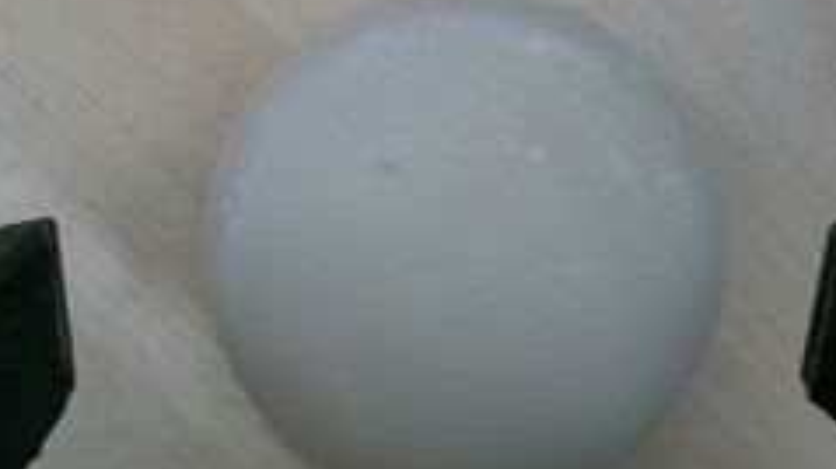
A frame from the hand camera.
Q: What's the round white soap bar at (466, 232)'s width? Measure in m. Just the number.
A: 0.064
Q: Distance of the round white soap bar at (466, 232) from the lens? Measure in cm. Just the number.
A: 8.8
